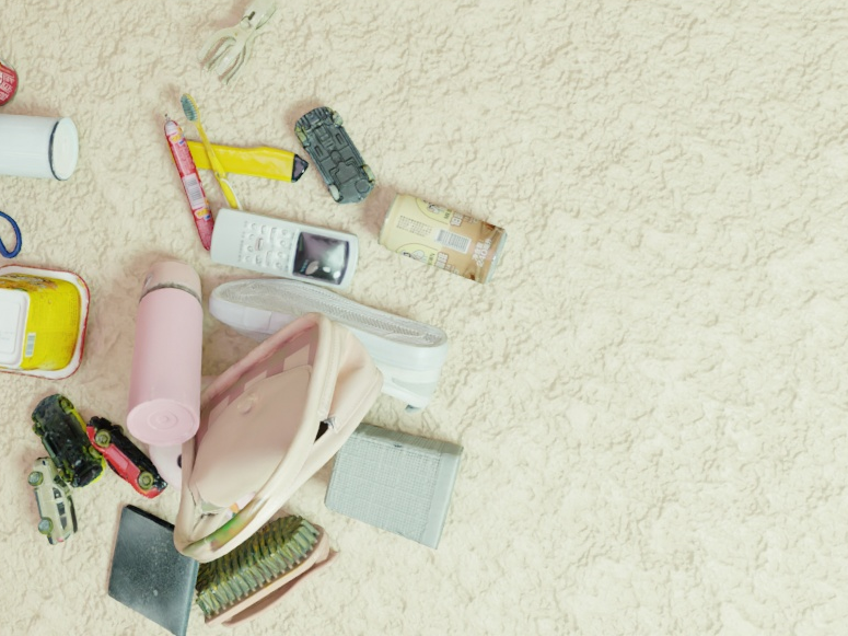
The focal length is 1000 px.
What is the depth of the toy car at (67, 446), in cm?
105.6
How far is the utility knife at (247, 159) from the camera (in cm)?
104.3
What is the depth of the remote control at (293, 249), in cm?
101.7
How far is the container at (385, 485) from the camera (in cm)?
96.9
